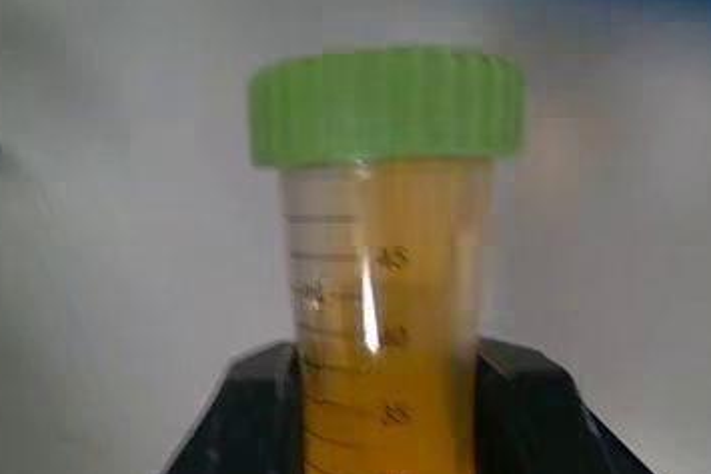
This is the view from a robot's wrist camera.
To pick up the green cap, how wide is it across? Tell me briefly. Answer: From the image, the width of the green cap is estimated at 0.4 inches.
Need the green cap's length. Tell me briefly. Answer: Judging from the image, the green cap is about 1.2 inches long.
